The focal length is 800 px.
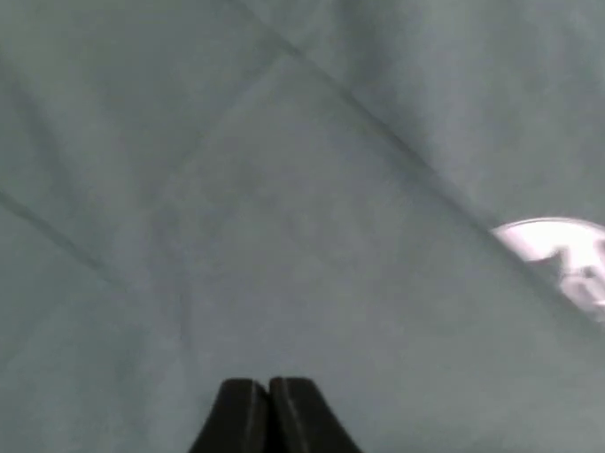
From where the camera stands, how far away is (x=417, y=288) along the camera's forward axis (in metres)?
0.277

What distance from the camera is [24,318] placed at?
0.277 metres

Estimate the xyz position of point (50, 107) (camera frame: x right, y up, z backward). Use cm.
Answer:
(-9.1, 4.3, -28.5)

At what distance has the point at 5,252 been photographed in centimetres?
28.0

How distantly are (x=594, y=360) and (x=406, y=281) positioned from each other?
0.066m

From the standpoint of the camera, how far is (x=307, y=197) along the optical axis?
0.280 metres

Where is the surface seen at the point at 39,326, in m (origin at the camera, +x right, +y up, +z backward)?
(-0.093, -0.035, -0.277)

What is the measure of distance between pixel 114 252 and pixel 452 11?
0.477 feet

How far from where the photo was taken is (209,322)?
0.905 feet

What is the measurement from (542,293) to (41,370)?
0.571 feet

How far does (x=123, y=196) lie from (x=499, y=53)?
5.52 inches

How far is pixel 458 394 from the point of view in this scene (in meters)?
0.273

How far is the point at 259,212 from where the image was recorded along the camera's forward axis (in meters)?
0.280

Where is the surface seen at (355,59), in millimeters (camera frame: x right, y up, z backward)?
(19, 59, -285)

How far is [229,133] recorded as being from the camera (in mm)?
283

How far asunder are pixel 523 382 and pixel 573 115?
0.092m

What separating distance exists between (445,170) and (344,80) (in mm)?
47

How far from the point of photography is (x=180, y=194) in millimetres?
281
